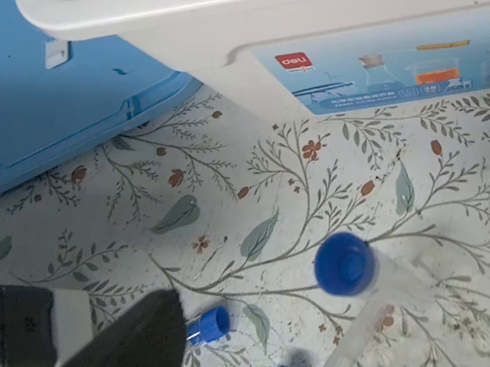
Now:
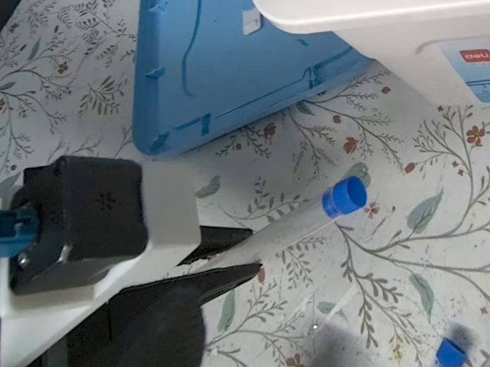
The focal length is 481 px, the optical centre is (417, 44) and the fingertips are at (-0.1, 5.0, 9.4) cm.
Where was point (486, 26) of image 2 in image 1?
[289, 23]
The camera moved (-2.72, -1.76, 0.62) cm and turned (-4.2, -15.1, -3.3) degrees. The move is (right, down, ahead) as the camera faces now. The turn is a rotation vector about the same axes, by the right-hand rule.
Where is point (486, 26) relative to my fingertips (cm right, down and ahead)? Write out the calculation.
In image 1: (289, 23)
Lens distortion: small
Corrected for the turn = (289, 23) rotated by (4.2, 15.1, 3.3) degrees = (421, -15)
Disparity in x = 421 - 486 = -65 px
Pixels from centre = 421 - 417 = 4 px
Depth = (focal length * move right - pixels from centre * move ahead) / disparity = (481 * (-2.72) - 4 * 0.62) / (-65) = (-1308.32 - 2.48) / (-65) = -1310.8 / (-65) = 20.2 cm
Right of the camera = (x - centre x) * depth / focal length = (486 - 417) * 20.2 / 481 = 2.9 cm
Down from the camera = (y - centre y) * depth / focal length = (26 - 44) * 20.2 / 481 = -0.8 cm
From the fingertips = (right, down, depth) - fingertips = (2.9, -0.8, 20.2) - (-0.1, 5.0, 9.4) = (3.0, -5.8, 10.8) cm
Is that point where the fingertips would close? no
